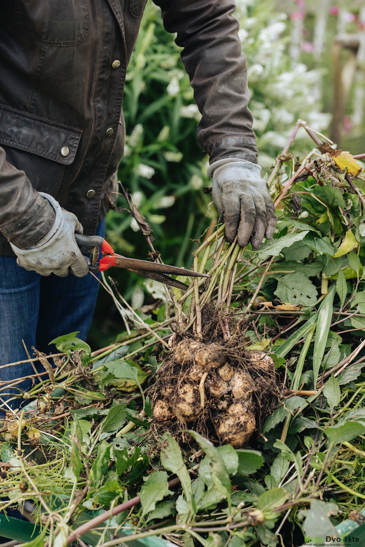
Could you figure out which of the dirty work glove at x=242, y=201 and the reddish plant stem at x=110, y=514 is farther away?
dirty work glove
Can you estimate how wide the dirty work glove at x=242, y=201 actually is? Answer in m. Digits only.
0.109
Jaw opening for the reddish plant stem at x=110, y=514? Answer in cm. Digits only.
0.9
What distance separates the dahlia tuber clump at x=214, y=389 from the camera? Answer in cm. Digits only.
83.9
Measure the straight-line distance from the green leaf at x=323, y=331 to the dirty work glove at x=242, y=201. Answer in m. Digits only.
0.299
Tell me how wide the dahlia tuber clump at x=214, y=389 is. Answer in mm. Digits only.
194
